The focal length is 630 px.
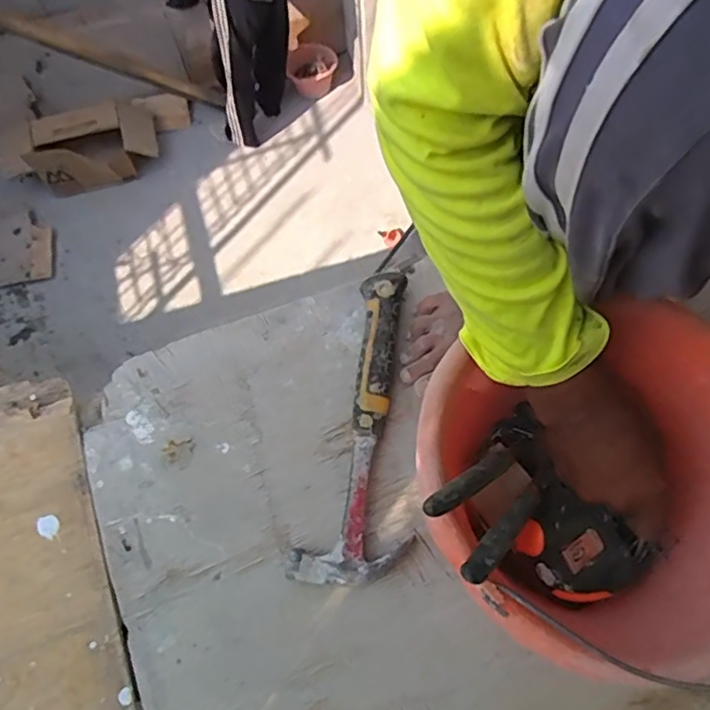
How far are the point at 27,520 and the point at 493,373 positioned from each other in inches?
16.30

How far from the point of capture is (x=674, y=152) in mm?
178

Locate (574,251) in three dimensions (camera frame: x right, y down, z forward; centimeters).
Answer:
(9.6, -4.5, 27.3)

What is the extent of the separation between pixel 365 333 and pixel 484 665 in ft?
0.955

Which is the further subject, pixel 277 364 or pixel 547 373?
pixel 277 364

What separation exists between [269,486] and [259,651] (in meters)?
0.131

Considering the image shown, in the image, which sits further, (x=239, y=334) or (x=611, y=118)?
(x=239, y=334)

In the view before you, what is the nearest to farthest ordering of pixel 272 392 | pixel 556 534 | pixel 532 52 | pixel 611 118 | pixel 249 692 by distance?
pixel 611 118
pixel 532 52
pixel 556 534
pixel 249 692
pixel 272 392

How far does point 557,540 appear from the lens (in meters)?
0.444

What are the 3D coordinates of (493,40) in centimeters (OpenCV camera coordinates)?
(5.3, -12.0, 23.9)

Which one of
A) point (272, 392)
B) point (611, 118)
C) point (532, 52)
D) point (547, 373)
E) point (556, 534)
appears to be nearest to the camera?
point (611, 118)

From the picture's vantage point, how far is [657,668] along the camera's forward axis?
1.138 ft

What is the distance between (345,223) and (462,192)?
8.760 ft

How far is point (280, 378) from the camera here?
579 millimetres

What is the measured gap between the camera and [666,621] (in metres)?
0.397

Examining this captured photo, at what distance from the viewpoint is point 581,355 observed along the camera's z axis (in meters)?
0.381

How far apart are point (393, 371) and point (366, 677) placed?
0.823 feet

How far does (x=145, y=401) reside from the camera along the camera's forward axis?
1.906 feet

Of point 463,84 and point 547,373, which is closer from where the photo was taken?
point 463,84

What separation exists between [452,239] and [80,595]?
0.423 m

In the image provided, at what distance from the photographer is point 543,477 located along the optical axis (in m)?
0.476

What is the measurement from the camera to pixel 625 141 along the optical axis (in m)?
0.188

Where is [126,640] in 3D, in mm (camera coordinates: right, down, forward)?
(-185, 231, 511)
